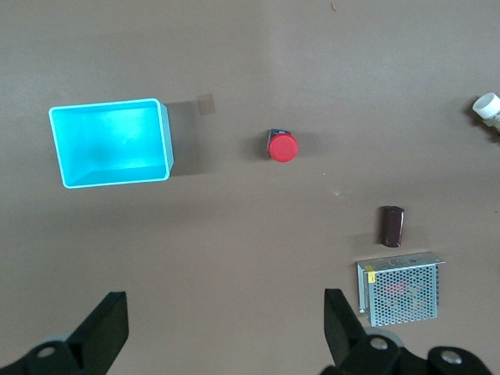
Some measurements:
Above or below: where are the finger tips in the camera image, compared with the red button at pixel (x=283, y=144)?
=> below
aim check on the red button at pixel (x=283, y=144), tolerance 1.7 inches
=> no
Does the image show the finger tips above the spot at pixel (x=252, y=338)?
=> yes
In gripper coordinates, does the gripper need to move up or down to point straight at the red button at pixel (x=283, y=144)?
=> up
